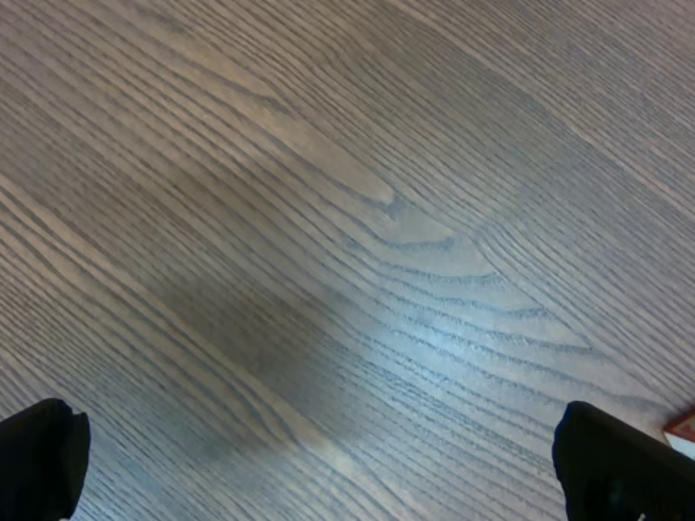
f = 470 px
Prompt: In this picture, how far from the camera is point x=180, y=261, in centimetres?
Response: 23.9 cm

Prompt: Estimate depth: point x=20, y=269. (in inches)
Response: 9.0 in

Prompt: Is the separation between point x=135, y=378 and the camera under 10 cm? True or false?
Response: false

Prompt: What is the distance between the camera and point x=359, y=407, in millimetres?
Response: 244 mm

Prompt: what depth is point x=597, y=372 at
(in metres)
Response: 0.262 m

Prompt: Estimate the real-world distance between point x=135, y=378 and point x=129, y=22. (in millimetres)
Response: 193 mm

